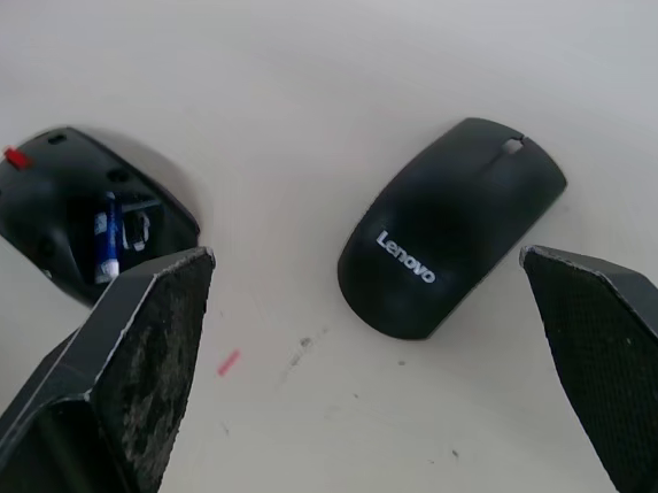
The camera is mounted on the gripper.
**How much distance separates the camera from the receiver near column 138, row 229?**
Estimated at 7.0 inches.

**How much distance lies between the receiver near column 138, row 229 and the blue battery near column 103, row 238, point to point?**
It's about 0.5 inches.

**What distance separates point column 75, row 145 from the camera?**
Looks like 7.4 inches.

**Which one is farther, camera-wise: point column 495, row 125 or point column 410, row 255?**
Point column 495, row 125 is more distant.

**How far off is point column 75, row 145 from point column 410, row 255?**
approx 5.9 inches

